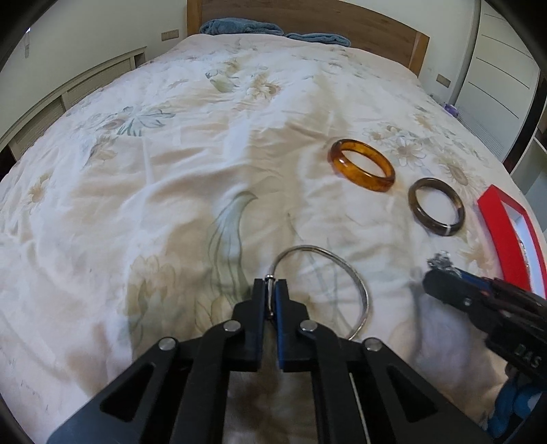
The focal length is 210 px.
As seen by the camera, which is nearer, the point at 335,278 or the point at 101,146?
the point at 335,278

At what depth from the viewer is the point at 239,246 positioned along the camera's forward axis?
0.414 feet

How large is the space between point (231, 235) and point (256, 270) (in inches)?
1.04

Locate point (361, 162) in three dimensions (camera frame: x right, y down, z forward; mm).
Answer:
(95, -71, 198)

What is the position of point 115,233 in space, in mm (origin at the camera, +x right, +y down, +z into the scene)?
(-102, 2, 111)

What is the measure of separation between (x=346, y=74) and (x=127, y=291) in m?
0.718

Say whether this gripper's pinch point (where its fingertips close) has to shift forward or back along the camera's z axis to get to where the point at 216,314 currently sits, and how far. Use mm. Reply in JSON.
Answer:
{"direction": "back", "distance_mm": 27}

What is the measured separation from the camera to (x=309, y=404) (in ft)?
0.277

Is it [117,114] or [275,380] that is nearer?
[275,380]

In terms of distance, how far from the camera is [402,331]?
10.7 centimetres

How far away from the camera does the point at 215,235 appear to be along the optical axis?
0.125 m

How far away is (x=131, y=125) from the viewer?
18.4 cm

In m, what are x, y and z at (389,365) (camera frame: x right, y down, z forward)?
(0.041, 0.047, 0.053)

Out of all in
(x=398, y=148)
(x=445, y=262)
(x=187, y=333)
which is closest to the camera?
(x=187, y=333)

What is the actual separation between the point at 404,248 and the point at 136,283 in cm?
18.6

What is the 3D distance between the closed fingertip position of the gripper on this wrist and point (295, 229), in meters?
0.042

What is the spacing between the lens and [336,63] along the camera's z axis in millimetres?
591

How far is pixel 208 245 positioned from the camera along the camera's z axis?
4.72 inches

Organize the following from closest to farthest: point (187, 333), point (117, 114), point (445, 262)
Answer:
point (187, 333) < point (445, 262) < point (117, 114)

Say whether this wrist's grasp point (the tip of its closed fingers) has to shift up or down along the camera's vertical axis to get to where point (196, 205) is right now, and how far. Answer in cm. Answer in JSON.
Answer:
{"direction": "up", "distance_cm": 5.0}

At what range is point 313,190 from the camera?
0.543ft

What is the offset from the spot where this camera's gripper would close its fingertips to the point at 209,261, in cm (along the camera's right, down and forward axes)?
(-3.5, -1.7, -1.4)

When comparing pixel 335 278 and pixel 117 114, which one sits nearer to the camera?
pixel 335 278

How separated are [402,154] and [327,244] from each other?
18.9 centimetres

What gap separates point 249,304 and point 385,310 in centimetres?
9.0

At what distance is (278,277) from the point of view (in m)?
0.129

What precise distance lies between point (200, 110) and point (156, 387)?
277mm
